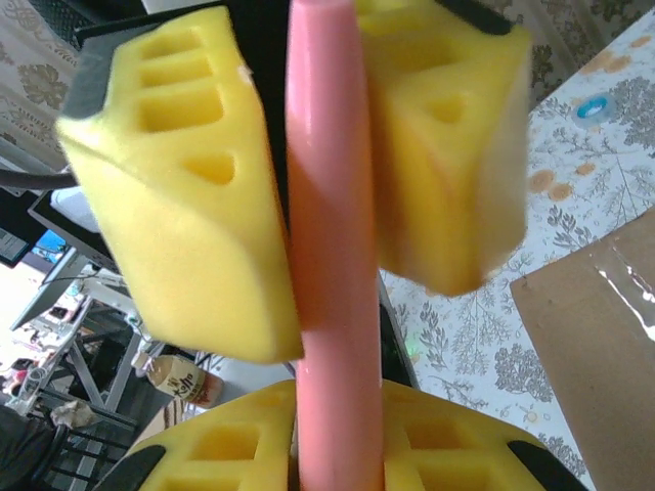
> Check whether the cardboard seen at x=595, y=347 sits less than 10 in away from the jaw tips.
yep
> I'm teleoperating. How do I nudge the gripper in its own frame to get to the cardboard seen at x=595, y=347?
5.6 in right, 2.7 in down, 4.0 in forward
